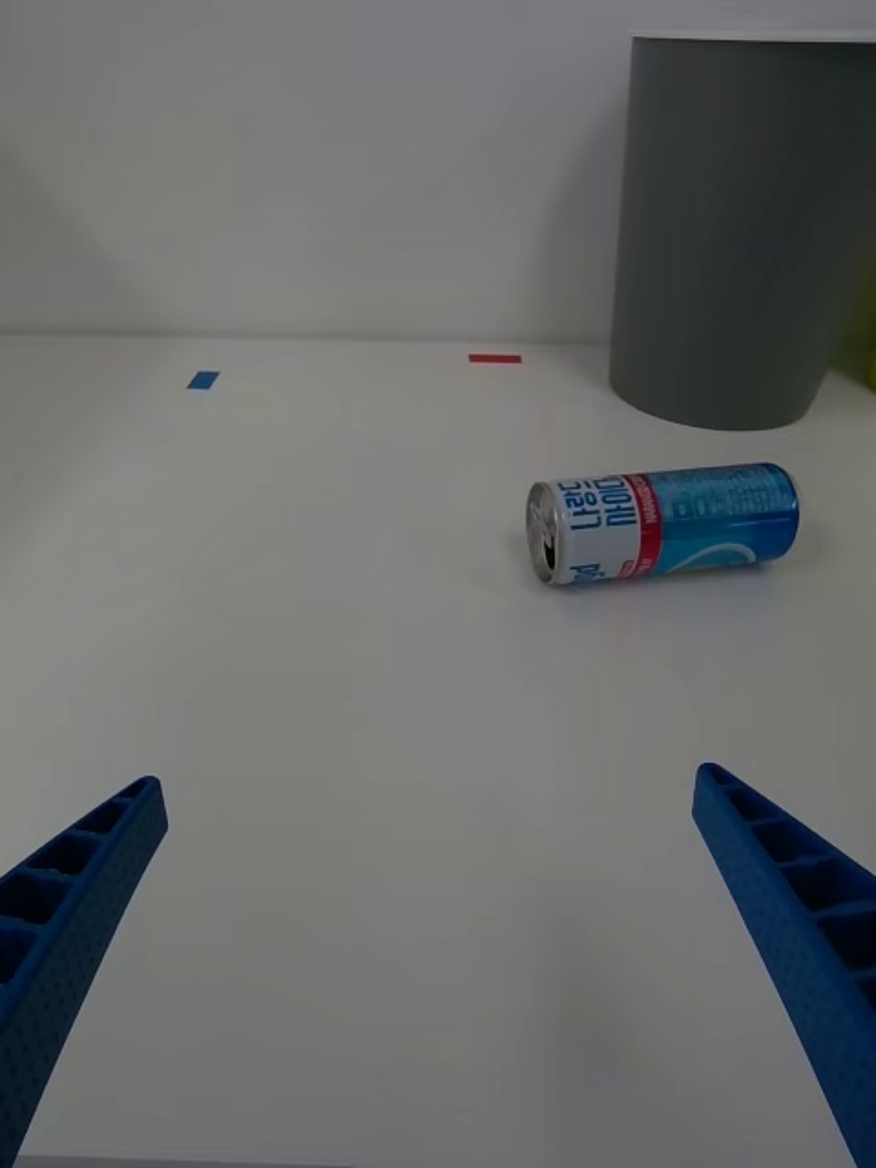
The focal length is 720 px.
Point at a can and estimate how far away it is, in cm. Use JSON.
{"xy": [661, 522], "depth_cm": 34.9}
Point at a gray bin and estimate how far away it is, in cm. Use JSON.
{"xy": [749, 230], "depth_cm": 43.0}
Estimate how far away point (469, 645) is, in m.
0.338
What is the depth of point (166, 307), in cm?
64.0
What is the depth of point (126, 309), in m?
0.642
